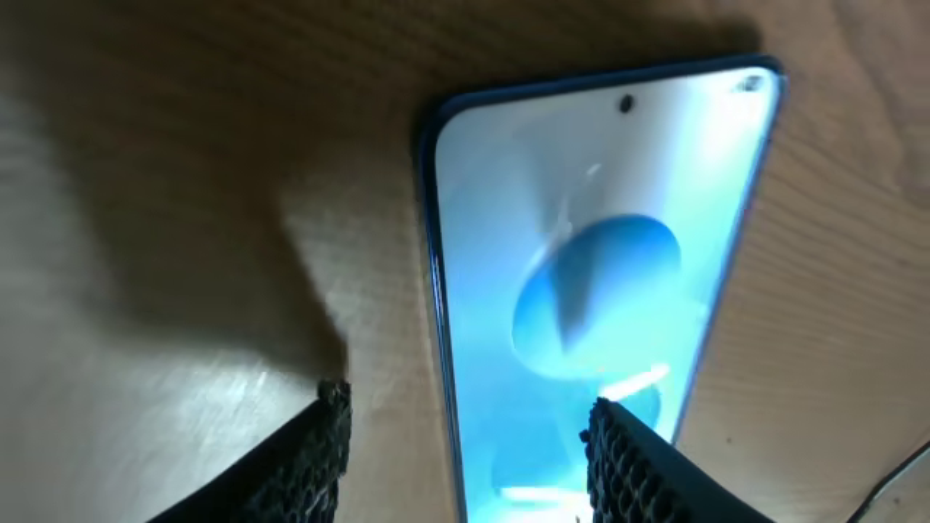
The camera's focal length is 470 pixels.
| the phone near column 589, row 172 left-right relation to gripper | right |
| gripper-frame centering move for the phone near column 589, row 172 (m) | right by 0.023 / up by 0.048 |
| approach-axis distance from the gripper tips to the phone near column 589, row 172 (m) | 0.016 |
